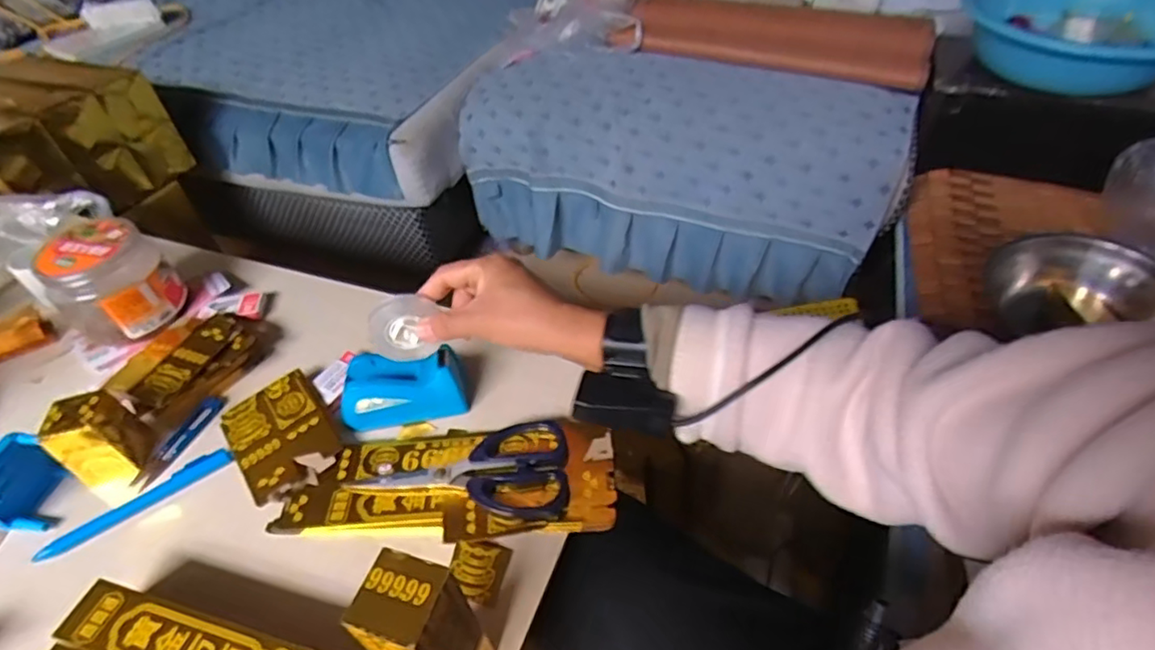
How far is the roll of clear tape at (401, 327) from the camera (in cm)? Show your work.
Edges: (371, 312), (440, 311)
Physical size ≈ 5.8 cm
Apparent size = √((440 − 371)² + (312 − 311)²) = 69 px
Focal length ≈ 600 px
Depth = focal length × physical size / apparent size = 600 × 5.8 / 69 = 50.4 cm
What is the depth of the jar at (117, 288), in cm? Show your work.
Edges: (57, 233), (160, 330)
Physical size ≈ 15.4 cm
Apparent size = √((160 − 57)² + (330 − 233)²) = 141 px
Depth = focal length × physical size / apparent size = 600 × 15.4 / 141 = 65.5 cm
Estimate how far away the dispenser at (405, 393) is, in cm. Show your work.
Edges: (341, 399), (466, 377)
Physical size ≈ 12.0 cm
Apparent size = √((466 − 341)² + (399 − 377)²) = 127 px
Depth = focal length × physical size / apparent size = 600 × 12.0 / 127 = 56.7 cm
